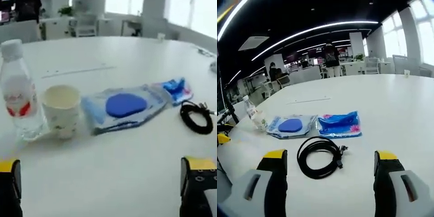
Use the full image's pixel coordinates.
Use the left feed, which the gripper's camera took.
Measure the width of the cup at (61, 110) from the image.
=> about 5.5 centimeters
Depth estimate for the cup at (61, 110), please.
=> about 21.7 centimeters
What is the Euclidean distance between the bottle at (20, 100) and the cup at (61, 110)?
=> about 6.4 centimeters
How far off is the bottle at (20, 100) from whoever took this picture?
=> about 20.0 centimeters
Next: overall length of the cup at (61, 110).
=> about 9.6 centimeters
